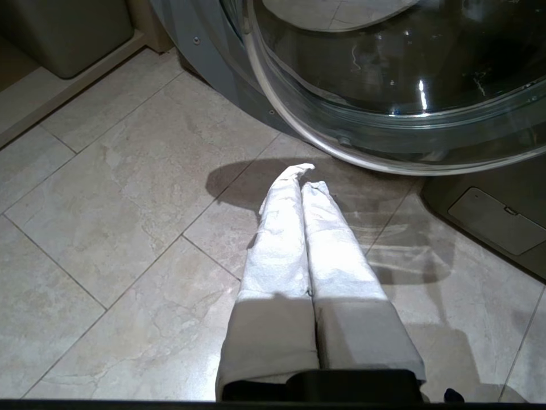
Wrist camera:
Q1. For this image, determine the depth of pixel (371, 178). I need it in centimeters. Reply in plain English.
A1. 84.7 centimeters or so.

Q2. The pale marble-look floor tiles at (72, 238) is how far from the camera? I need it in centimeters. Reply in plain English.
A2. Around 73.8 centimeters.

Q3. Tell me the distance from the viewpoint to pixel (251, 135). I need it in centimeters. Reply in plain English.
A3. Somewhere near 88.0 centimeters.

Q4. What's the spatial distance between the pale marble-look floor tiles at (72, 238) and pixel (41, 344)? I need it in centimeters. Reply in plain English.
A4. 20.3 centimeters

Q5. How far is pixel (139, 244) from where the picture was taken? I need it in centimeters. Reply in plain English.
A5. It's about 74.0 centimeters away.

